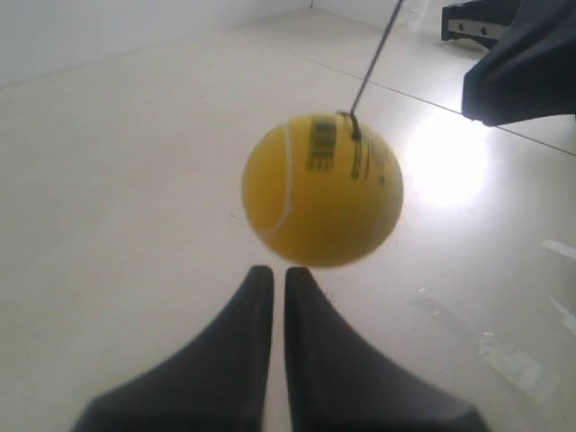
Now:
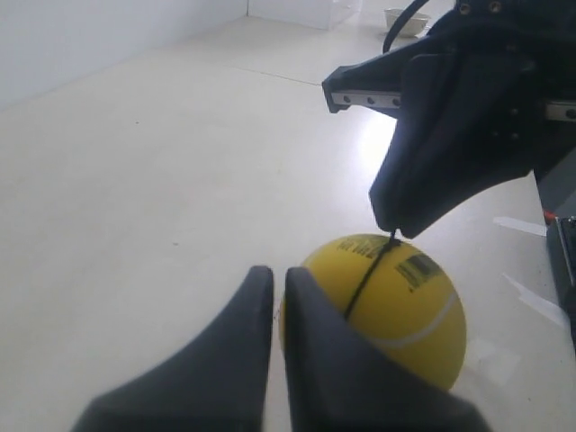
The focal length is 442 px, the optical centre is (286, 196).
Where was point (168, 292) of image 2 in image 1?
[225, 260]
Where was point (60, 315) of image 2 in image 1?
[127, 265]
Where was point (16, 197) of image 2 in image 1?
[89, 151]
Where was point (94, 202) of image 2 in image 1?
[160, 166]
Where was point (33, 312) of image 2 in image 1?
[102, 259]
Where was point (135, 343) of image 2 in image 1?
[193, 302]
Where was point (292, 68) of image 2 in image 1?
[351, 65]
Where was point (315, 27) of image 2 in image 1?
[376, 27]
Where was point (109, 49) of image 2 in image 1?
[180, 22]
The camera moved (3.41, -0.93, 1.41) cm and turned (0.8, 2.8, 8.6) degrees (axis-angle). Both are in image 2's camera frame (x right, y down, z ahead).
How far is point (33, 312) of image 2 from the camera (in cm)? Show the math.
In image 1: (102, 259)
Lens distortion: small
Corrected for the turn = (102, 259) rotated by (-0.8, -2.8, -8.6) degrees = (88, 296)
Disparity in x = 88 − 33 = 55 px
Pixels from centre = 88 − 286 = -198 px
Depth = (focal length × move right − pixels from centre × move ahead) / disparity = (442 × 3.41 − (-198) × 1.41) / 55 = (1507.22 − (-279.18)) / 55 = 1786.4 / 55 = 32.5 cm
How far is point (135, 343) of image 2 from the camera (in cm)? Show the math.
In image 1: (193, 302)
Lens distortion: small
Corrected for the turn = (193, 302) rotated by (-0.8, -2.8, -8.6) degrees = (188, 324)
Disparity in x = 188 − 135 = 53 px
Pixels from centre = 188 − 286 = -98 px
Depth = (focal length × move right − pixels from centre × move ahead) / disparity = (442 × 3.41 − (-98) × 1.41) / 53 = (1507.22 − (-138.18)) / 53 = 1645.4 / 53 = 31.0 cm
